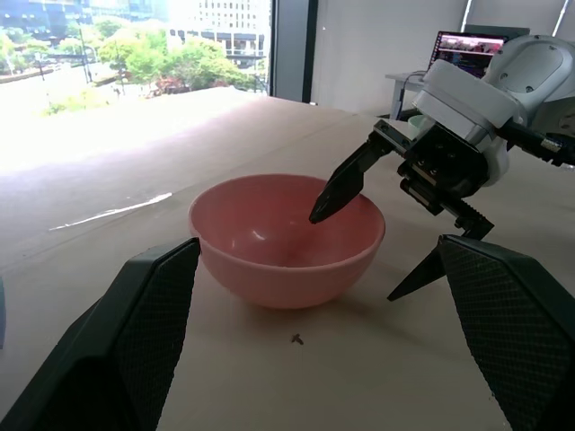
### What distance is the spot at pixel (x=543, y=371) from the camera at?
2.5 in

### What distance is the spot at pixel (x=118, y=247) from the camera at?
12.0 in

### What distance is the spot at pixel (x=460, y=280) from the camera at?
3.6 in

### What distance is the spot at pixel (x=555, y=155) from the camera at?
7.3 in

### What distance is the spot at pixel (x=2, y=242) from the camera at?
12.0 in

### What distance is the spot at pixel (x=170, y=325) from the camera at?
3.0 in

